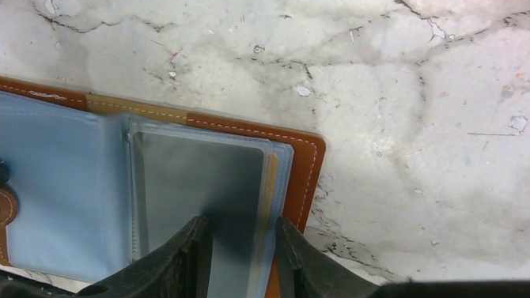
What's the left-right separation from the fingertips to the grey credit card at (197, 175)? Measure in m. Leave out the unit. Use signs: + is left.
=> 0.019
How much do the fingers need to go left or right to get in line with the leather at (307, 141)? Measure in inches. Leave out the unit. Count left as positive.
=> -1.1
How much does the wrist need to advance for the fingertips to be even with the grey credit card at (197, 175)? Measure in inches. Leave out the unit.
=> 0.5
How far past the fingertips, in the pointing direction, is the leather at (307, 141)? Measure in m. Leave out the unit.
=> 0.022
